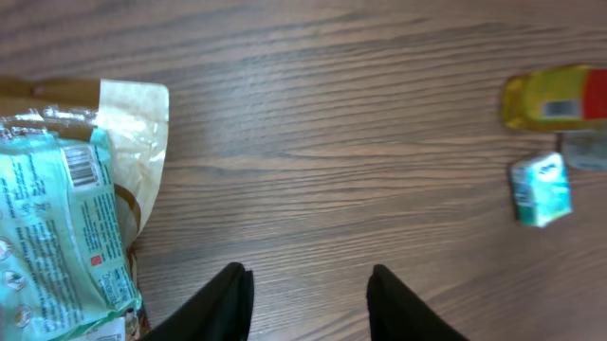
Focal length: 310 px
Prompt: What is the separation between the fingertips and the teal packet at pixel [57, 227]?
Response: About 161 millimeters

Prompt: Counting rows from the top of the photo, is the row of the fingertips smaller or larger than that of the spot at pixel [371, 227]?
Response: Larger

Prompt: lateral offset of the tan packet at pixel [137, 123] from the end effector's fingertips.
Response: Left by 118 millimeters

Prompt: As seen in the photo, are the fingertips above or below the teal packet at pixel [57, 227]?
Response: Below

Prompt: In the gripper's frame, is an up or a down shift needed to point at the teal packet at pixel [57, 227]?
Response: Down

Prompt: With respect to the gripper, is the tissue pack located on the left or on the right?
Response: Right

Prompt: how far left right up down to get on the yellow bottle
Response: Right by 237 millimeters, up by 8 millimeters

